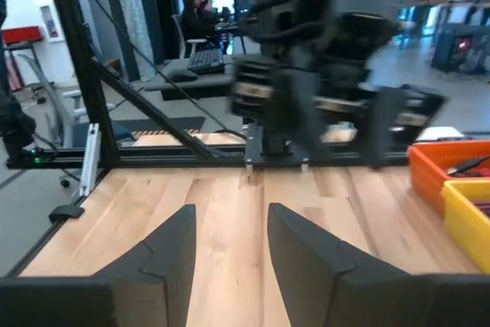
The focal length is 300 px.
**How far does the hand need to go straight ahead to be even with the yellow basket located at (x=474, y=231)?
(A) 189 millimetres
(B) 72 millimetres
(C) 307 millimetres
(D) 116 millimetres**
A

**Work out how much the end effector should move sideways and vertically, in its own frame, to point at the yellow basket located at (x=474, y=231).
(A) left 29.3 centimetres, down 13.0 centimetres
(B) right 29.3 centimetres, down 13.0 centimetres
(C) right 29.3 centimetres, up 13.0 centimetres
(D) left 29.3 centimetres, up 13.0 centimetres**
B

